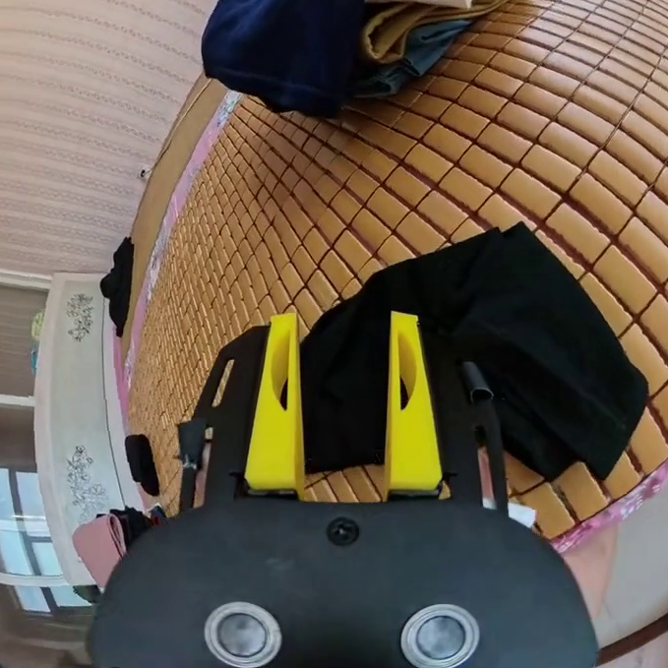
What's the 3D distance the spot at pixel [220, 480] to the spot at pixel [537, 472]?
14.8 cm

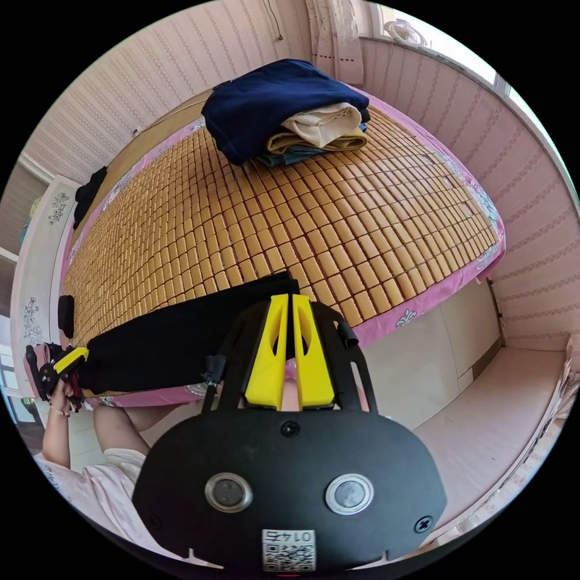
What's the 3D distance the spot at pixel [203, 245] to the spot at pixel [259, 217]?
10.5 cm

